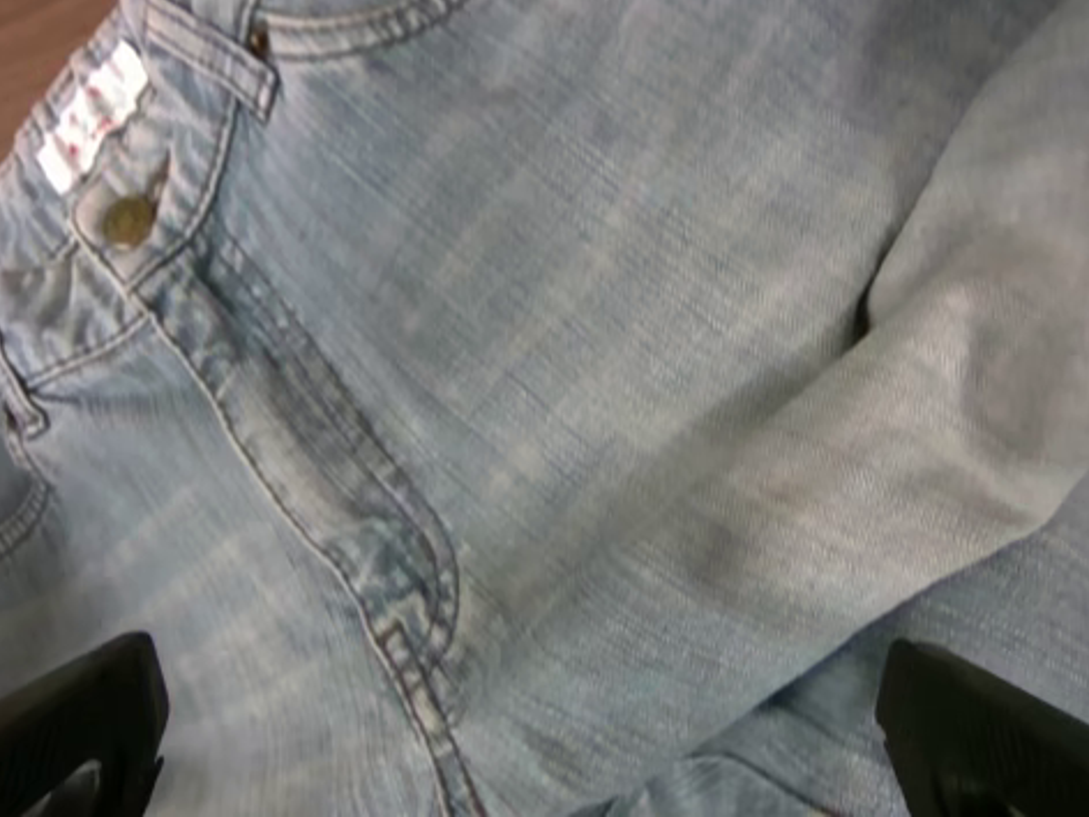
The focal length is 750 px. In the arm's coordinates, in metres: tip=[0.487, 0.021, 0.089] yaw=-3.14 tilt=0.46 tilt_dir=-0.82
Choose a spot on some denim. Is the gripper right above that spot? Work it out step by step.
Denim: at (674, 345)
Going straight down, the gripper lands at: (662, 506)
Gap right in the image: about 0.004 m
Gap up in the image: about 0.040 m
Image right, in the arm's axes = (cos(yaw), sin(yaw)) = (cos(-3.14), sin(-3.14)) = (-1.000, -0.002)
Image up, in the arm's axes = (-sin(yaw), cos(yaw)) = (0.002, -1.000)
Move = gap right * image right + gap up * image up = 0.004 * (-1.000, -0.002) + 0.040 * (0.002, -1.000) = (-0.004, -0.040) m
Target = tip + move = (0.487, 0.021) + (-0.004, -0.040) = (0.483, -0.019) m
Length of the move = sqrt((-0.004)^2 + (-0.040)^2) = 0.040 m
Lined up (within 0.02 m)? 0.040 >= 0.02, so no
